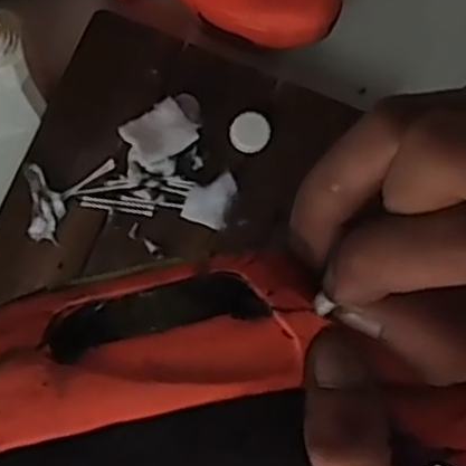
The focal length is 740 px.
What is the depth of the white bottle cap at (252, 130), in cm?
65.8
